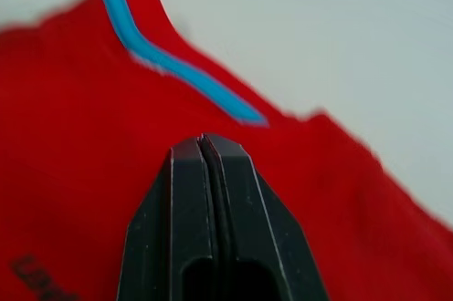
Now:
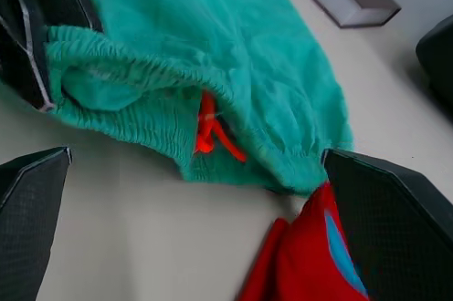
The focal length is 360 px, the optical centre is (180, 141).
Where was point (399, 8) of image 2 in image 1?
out of view
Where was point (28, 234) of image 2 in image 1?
on the gripper
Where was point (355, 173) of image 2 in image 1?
on the gripper
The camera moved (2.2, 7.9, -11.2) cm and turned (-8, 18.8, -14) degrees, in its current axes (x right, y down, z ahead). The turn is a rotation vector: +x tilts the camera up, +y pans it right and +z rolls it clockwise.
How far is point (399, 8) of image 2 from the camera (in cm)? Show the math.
In image 1: out of view, so can't triangulate
Estimated depth ≈ 52.8 cm
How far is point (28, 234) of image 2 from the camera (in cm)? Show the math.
In image 1: it moves with the camera, so can't triangulate
Estimated depth ≈ 7.3 cm
